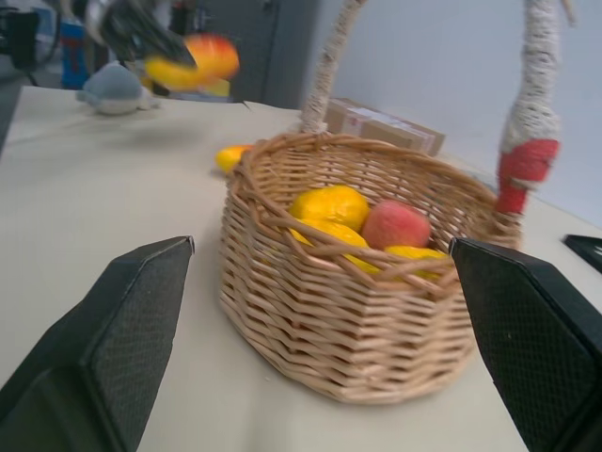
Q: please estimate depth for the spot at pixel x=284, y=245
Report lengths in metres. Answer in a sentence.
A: The range from the camera to the spot at pixel x=284, y=245 is 0.19 metres.
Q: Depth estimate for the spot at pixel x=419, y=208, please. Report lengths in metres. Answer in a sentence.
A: The estimated depth of the spot at pixel x=419, y=208 from the camera is 0.35 metres.
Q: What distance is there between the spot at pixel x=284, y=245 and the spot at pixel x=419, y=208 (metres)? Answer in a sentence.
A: Taking depth into account, the spot at pixel x=284, y=245 and the spot at pixel x=419, y=208 are 0.20 metres apart.
